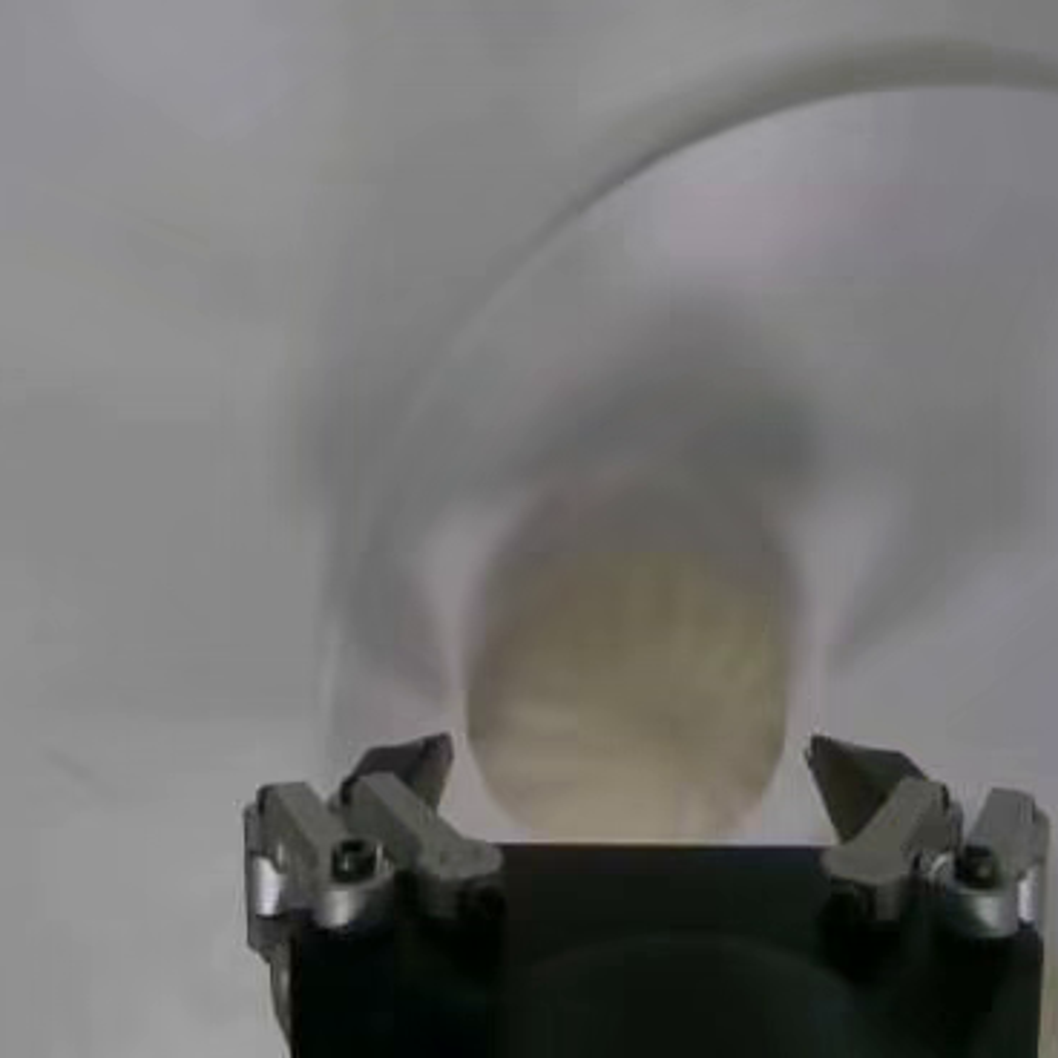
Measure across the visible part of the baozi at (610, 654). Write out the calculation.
Physical size ≈ 8.6 cm
Endpoints: (474, 649), (795, 663)
Size in the image = √((795 − 474)² + (663 − 649)²) = 321 px
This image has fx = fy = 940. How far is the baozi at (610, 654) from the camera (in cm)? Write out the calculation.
Depth = focal length × physical size ÷ size in the image = 940 × 8.6 ÷ 321 = 25.2 cm
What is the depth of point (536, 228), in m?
0.25
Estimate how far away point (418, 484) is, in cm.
23.4
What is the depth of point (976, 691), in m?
0.25
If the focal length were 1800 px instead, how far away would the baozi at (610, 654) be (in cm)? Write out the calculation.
Depth = focal length × physical size ÷ size in the image = 1800 × 8.6 ÷ 321 = 48.2 cm
